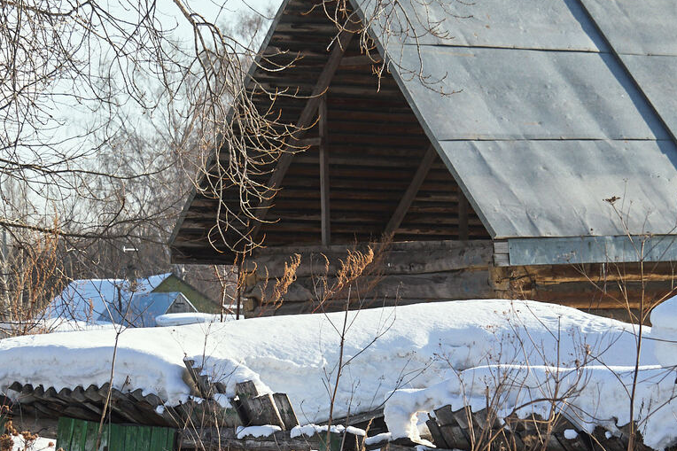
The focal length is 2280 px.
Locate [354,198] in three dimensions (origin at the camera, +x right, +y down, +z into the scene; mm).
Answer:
(189, -316, 26196)

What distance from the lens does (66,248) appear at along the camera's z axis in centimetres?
2404

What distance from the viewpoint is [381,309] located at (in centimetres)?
1652

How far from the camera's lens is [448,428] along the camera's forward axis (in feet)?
37.8

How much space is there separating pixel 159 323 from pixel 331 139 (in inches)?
1408

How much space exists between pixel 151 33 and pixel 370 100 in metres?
11.0

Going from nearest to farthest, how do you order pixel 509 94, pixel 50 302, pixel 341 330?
pixel 341 330 → pixel 509 94 → pixel 50 302

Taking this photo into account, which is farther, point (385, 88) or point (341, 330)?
point (385, 88)

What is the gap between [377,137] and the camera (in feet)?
81.6

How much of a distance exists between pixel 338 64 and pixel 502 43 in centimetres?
191

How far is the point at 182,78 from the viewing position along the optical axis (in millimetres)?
12905

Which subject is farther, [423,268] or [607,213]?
[423,268]

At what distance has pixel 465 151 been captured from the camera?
17875 mm

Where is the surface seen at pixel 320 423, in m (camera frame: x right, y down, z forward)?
(-0.11, 1.21, 13.95)

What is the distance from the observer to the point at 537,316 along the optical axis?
15.1 metres

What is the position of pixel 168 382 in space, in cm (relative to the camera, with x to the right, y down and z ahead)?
(-99, 92, 1337)

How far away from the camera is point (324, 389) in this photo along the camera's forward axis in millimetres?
15399

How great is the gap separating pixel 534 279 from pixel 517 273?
0.58 feet

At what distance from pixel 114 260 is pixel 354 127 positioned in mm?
5603

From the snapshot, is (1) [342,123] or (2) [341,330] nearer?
(2) [341,330]

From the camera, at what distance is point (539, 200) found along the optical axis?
17.4 m

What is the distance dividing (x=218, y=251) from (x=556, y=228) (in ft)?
27.2

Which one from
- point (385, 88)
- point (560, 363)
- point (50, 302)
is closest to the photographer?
point (560, 363)
